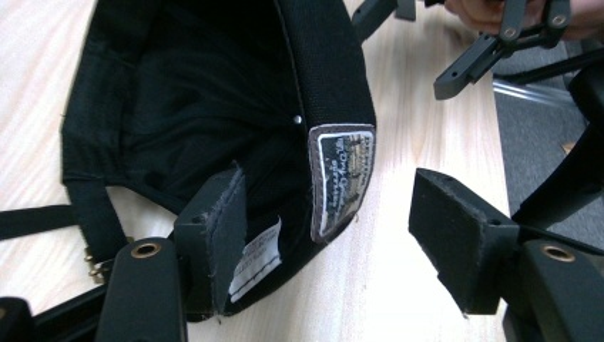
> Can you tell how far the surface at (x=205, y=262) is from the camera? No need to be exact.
7 cm
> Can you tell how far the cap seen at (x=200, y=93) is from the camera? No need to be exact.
22 cm
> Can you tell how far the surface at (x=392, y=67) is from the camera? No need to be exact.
27 cm
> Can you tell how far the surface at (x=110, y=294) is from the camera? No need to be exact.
5 cm
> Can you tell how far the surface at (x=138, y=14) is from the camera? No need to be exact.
22 cm
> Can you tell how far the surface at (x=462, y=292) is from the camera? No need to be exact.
8 cm
